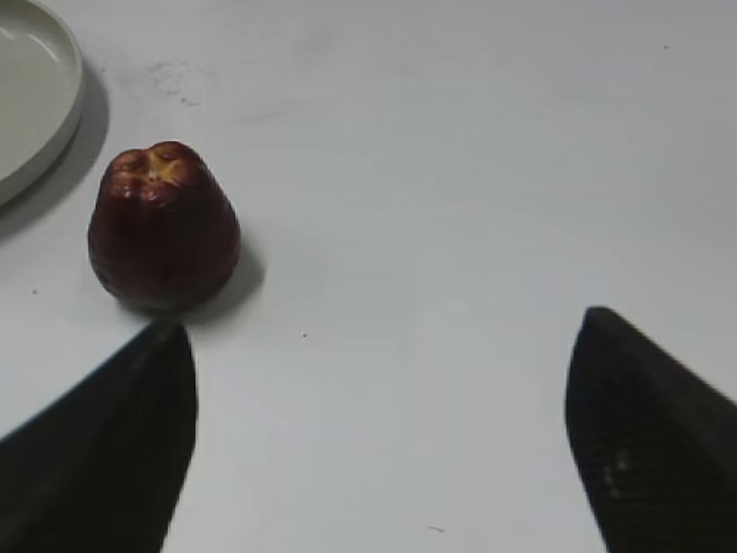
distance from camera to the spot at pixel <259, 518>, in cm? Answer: 32.7cm
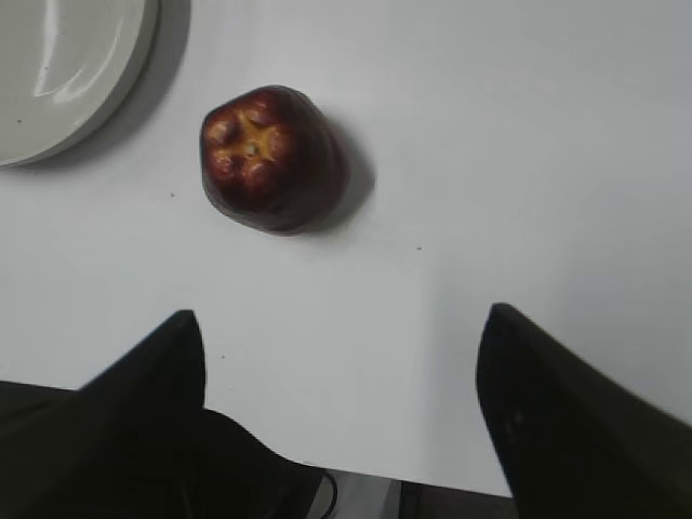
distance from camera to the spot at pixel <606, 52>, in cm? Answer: 27.7cm
